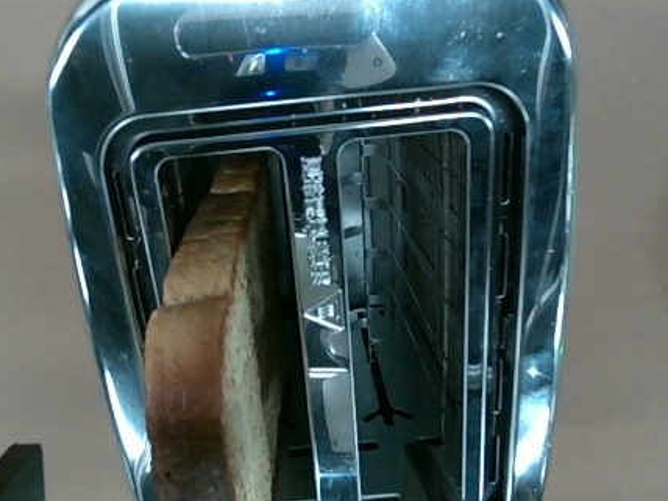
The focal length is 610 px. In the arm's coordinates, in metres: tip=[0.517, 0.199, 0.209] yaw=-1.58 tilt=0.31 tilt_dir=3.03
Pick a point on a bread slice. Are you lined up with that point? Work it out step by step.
Bread slice: pixel (214, 383)
Where the gripper would land: (224, 455)
Gap right in the picture ≈ -0.001 m
Gap up in the picture ≈ 0.029 m
Picture right, in the arm's axes = (cos(yaw), sin(yaw)) = (cos(-1.58), sin(-1.58)) = (-0.009, -1.000)
Picture up, in the arm's axes = (-sin(yaw), cos(yaw)) = (1.000, -0.009)
Move = gap right × picture right + gap up × picture up = -0.001 × (-0.009, -1.000) + 0.029 × (1.000, -0.009) = (0.029, 0.001) m
New position = tip + move = (0.517, 0.199) + (0.029, 0.001) = (0.546, 0.200) m
Distance to move = √(0.029² + 0.001²) = 0.029 m
Lined up (within 0.02 m)? 0.029 ≥ 0.02, so no
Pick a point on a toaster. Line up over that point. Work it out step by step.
Toaster: pixel (387, 56)
Where the gripper would land: (224, 455)
Gap right in the picture ≈ 0.044 m
Gap up in the picture ≈ 0.100 m
Picture right, in the arm's axes = (cos(yaw), sin(yaw)) = (cos(-1.58), sin(-1.58)) = (-0.009, -1.000)
Picture up, in the arm's axes = (-sin(yaw), cos(yaw)) = (1.000, -0.009)
Move = gap right × picture right + gap up × picture up = 0.044 × (-0.009, -1.000) + 0.100 × (1.000, -0.009) = (0.100, -0.045) m
New position = tip + move = (0.517, 0.199) + (0.100, -0.045) = (0.617, 0.154) m
Distance to move = √(0.100² + (-0.045)²) = 0.110 m
Lined up before the move (within 0.02 m)? 0.110 ≥ 0.02, so no
